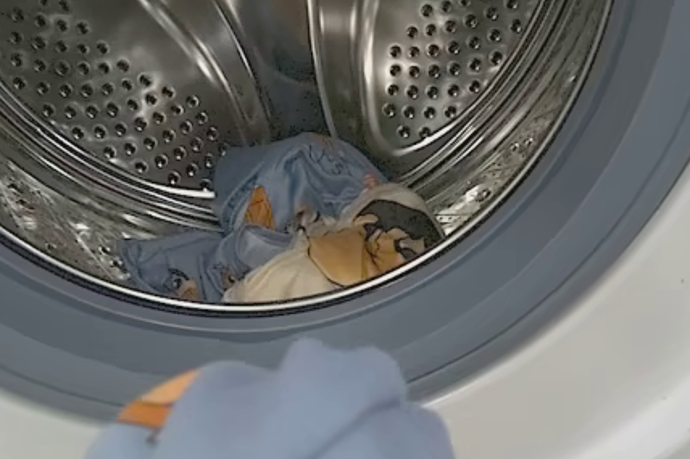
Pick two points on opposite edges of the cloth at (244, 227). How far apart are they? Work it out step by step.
Physical size ≈ 20.9 cm
Edge pixels: (119, 253), (411, 193)
Size in pixels = √((411 − 119)² + (253 − 193)²) = 298 px
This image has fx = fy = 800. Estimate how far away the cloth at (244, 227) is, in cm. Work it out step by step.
Depth = focal length × physical size / size in pixels = 800 × 20.9 / 298 = 56.1 cm
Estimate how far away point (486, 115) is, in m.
0.601
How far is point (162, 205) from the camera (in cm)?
60.3
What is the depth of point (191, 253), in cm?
56.0
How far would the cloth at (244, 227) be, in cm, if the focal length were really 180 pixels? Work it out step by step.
Depth = focal length × physical size / size in pixels = 180 × 20.9 / 298 = 12.6 cm
